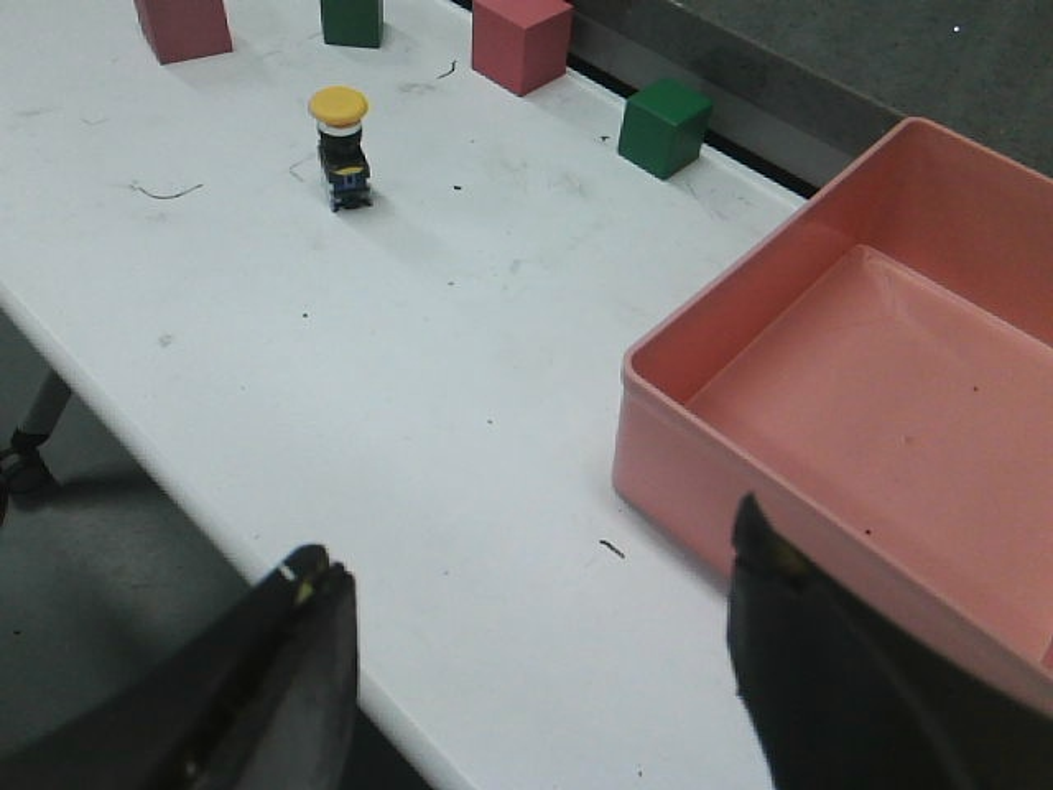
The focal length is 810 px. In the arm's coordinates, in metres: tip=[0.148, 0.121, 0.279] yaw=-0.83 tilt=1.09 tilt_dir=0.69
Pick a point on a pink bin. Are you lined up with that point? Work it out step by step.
Pink bin: pixel (858, 379)
Going straight down, the gripper lands: below the picture
Gap right in the picture ≈ 0.229 m
Gap up in the picture ≈ 0.281 m
Picture right, in the arm's axes = (cos(yaw), sin(yaw)) = (cos(-0.83), sin(-0.83)) = (0.675, -0.738)
Picture up, in the arm's axes = (-sin(yaw), cos(yaw)) = (0.738, 0.675)
Move = gap right × picture right + gap up × picture up = 0.229 × (0.675, -0.738) + 0.281 × (0.738, 0.675) = (0.362, 0.021) m
Goal = tip + move = (0.148, 0.121) + (0.362, 0.021) = (0.510, 0.142) m
Length of the move = √(0.362² + 0.021²) = 0.363 m
Lined up (within 0.02 m)? 0.363 ≥ 0.02, so no
